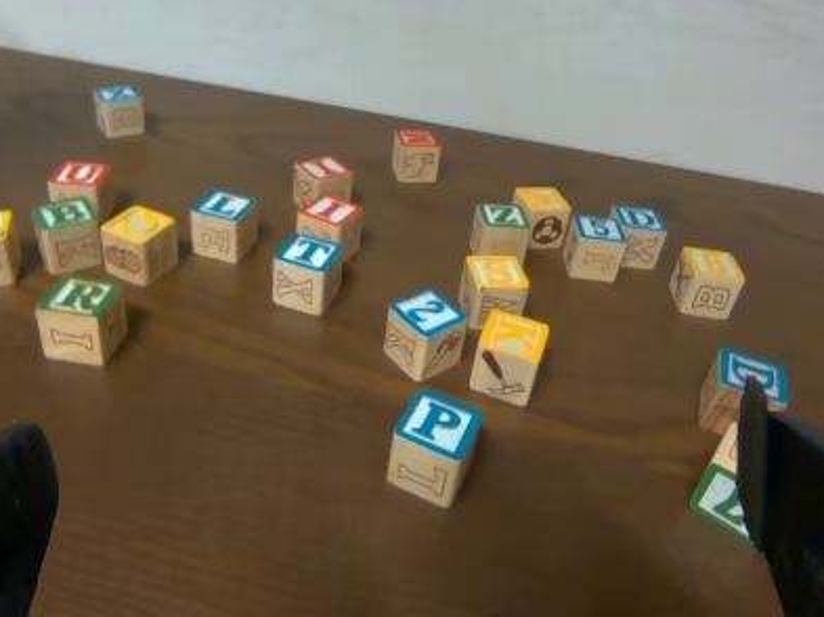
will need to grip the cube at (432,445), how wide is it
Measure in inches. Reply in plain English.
In reality, the cube at (432,445) is 1.2 in wide.

